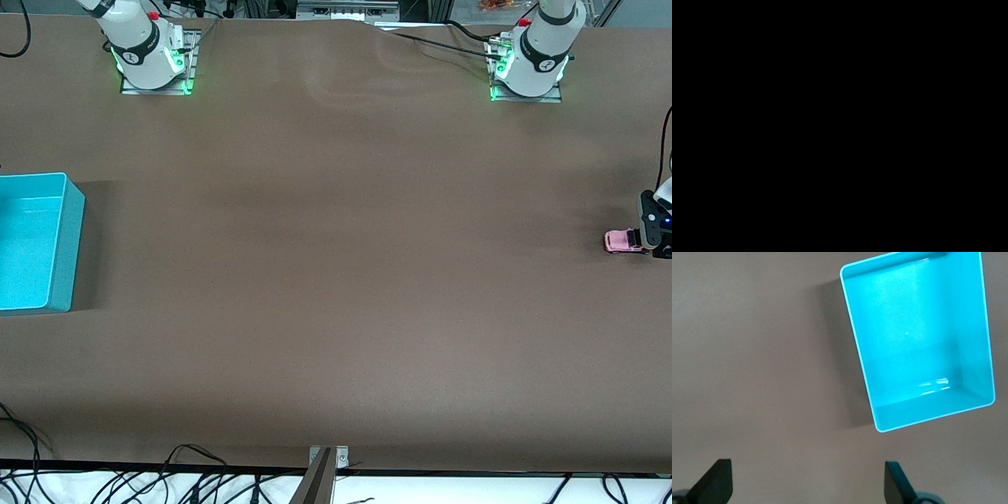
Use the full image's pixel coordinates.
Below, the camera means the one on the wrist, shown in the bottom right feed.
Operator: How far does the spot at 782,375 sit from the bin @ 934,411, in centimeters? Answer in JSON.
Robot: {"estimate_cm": 33.1}
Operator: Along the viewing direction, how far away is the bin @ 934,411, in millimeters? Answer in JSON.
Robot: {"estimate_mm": 541}
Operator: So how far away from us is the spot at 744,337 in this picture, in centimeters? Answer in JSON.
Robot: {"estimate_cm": 55.3}
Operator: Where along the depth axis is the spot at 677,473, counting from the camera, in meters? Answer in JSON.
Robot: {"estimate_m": 0.626}
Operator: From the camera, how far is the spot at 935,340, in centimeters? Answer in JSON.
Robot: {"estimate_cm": 58.3}
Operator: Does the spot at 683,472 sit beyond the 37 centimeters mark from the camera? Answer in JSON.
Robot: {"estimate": true}
